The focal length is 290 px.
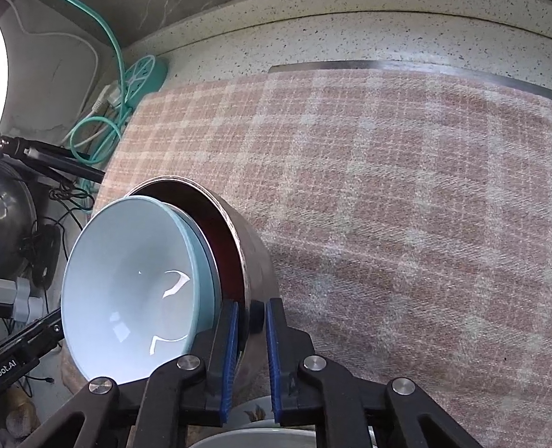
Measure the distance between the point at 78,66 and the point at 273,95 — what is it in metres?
0.450

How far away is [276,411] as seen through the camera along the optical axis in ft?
0.209

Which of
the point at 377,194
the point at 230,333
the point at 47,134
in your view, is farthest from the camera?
the point at 47,134

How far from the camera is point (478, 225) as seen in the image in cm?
14.1

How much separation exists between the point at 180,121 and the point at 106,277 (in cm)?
20.0

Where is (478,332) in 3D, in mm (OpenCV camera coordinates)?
(115, 59, 124)

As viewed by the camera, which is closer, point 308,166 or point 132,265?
point 132,265

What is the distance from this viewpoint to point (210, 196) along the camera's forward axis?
0.444 ft

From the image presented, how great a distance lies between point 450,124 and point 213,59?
0.326m

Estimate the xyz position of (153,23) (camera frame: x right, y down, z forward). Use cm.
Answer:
(-19.9, -34.6, 36.9)

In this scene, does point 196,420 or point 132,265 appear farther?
point 132,265

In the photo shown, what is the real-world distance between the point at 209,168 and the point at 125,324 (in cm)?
15.0

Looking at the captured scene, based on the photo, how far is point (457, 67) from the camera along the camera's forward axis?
200 mm

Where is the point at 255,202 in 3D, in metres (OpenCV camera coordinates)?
(-0.015, -0.016, 0.213)

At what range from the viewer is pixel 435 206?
0.512ft

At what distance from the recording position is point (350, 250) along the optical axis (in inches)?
6.81

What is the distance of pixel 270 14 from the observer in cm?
31.0

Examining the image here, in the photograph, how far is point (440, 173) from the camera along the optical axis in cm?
15.9

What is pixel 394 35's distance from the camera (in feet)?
0.784

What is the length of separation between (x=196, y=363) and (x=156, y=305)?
99 millimetres

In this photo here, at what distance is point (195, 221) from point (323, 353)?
11.0cm

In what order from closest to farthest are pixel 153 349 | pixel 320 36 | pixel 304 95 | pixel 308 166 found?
pixel 153 349
pixel 308 166
pixel 304 95
pixel 320 36

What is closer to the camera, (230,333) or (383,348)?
(230,333)
